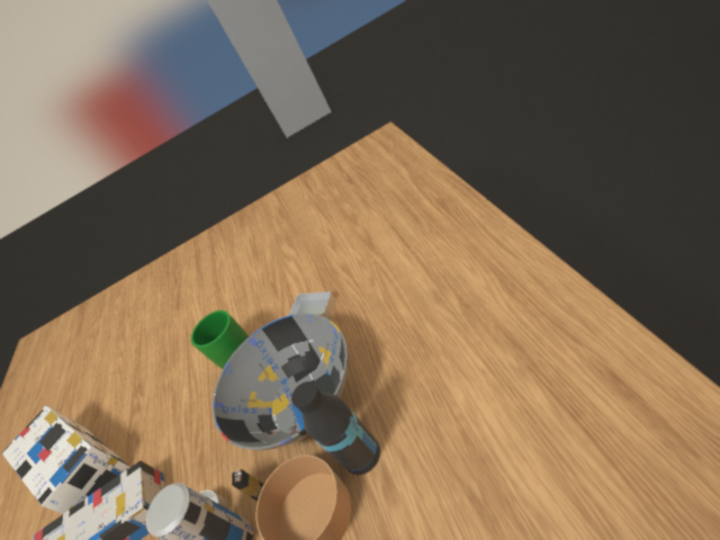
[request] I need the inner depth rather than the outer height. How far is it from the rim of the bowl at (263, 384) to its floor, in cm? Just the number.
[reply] 7
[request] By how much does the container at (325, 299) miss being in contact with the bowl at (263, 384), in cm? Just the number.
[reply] 6
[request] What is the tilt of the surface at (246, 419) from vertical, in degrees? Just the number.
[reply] 38
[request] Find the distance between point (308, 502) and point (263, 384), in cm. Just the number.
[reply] 20
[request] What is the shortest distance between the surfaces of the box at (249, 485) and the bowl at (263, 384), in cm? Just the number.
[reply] 2
